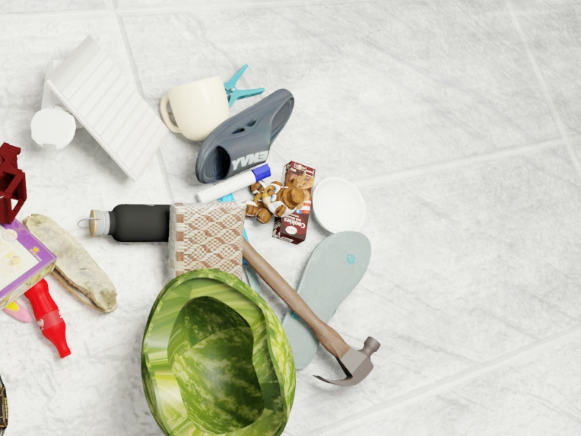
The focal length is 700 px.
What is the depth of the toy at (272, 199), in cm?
119.8
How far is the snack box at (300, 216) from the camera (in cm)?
125.4
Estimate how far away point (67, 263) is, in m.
1.03
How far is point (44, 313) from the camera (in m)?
1.00
